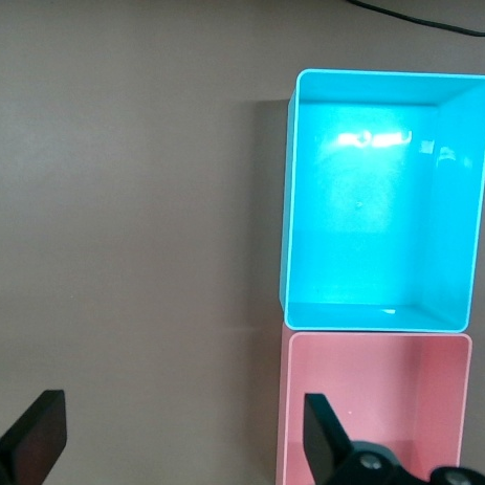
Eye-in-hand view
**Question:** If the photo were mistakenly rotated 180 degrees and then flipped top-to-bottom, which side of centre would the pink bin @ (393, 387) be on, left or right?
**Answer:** Left

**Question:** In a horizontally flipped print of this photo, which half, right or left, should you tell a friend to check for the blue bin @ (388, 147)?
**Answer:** Left

